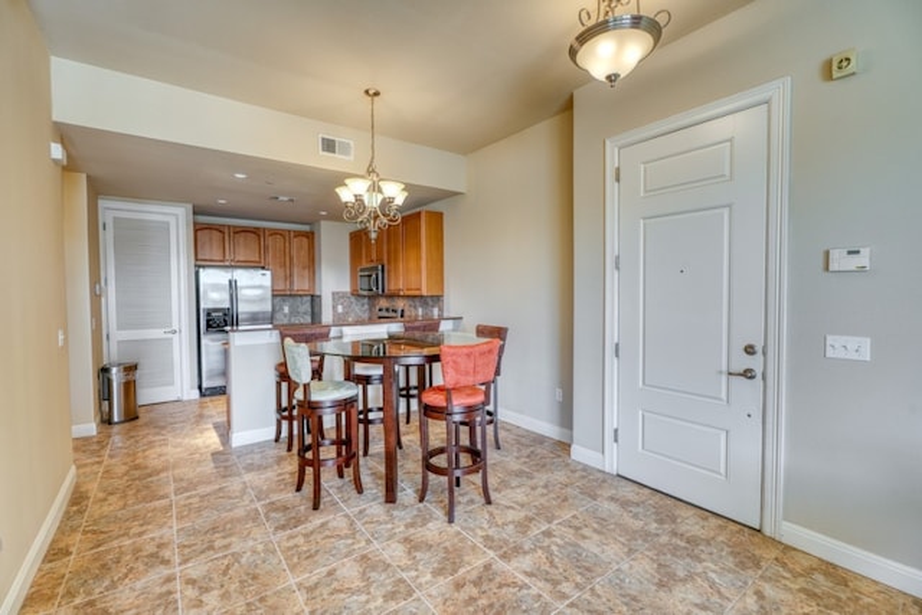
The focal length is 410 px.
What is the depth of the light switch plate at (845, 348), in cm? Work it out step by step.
Edges: (824, 345), (870, 349)
Physical size ≈ 21.9 cm
Size in pixels = √((870 - 824)² + (349 - 345)²) = 46 px
Distance from the camera = focal length × physical size / size in pixels = 410 × 21.9 / 46 = 195.2 cm
